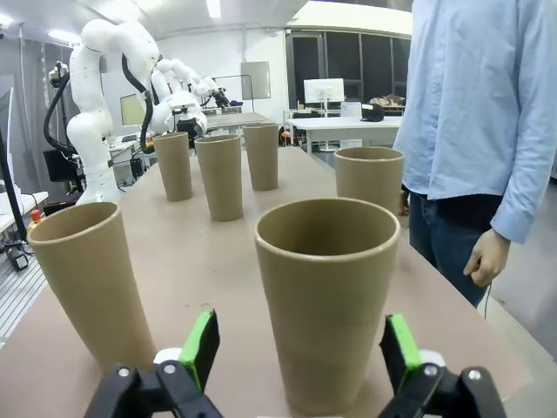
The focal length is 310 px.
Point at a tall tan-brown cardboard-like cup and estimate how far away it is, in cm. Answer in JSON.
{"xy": [325, 276], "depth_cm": 15.0}
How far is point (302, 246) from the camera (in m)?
0.231
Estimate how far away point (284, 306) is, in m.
0.173
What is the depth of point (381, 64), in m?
6.248
